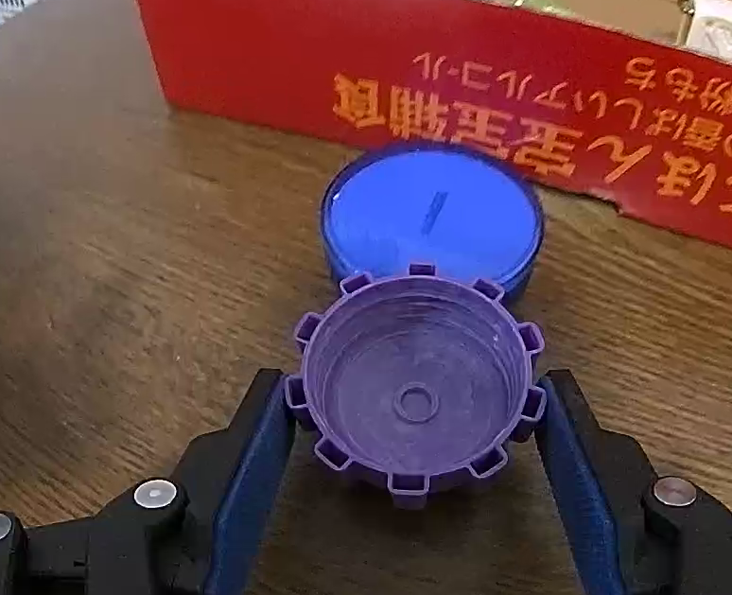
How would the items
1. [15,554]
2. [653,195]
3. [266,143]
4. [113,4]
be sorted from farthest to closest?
[113,4] → [266,143] → [653,195] → [15,554]

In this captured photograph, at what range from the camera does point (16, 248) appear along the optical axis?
0.19 m

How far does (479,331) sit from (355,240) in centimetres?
5.3

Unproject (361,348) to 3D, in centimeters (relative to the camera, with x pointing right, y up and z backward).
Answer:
(-0.1, -1.1, -12.6)

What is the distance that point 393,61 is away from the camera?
0.17 meters

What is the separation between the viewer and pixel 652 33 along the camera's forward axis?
0.874ft

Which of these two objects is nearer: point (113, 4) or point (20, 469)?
point (20, 469)

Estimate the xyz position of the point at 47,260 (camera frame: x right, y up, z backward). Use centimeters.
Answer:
(-11.3, 1.0, -18.3)

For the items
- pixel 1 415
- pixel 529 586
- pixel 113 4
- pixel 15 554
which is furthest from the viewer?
pixel 113 4

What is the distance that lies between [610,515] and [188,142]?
0.20 meters

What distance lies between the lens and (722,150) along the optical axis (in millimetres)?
144

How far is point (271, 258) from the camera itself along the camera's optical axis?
18.0 cm

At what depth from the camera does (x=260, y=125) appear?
0.22 m

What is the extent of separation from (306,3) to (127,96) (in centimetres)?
12.3

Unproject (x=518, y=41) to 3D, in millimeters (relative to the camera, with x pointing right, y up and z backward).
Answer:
(42, 70, -145)

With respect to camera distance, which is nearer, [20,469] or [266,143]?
[20,469]

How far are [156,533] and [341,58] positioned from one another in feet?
0.50

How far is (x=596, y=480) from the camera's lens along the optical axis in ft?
0.27

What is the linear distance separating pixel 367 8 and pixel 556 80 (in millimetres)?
60

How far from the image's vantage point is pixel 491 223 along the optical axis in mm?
166

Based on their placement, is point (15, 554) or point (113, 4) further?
point (113, 4)

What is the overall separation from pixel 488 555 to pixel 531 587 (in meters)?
0.01

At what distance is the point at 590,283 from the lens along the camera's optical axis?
0.17 meters
